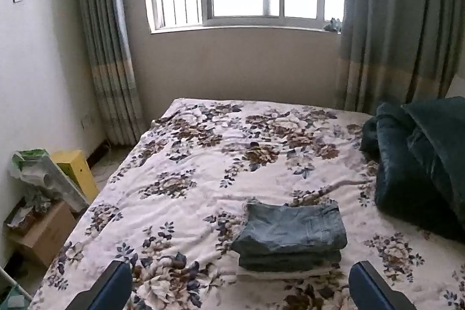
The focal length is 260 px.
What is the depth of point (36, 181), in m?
1.20
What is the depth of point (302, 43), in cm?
153.2
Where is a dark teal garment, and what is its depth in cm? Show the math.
Pixel: (274, 230)
Edges: (242, 229), (344, 227)
Size in the image = sqrt((344 - 242)^2 + (229 - 227)^2) = 102 px
Actual size ≈ 29.4 cm
Distance = focal length * actual size / size in the image = 260 * 29.4 / 102 = 74.9 cm
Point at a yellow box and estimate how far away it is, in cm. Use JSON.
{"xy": [73, 163], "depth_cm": 149.4}
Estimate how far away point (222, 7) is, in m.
1.64
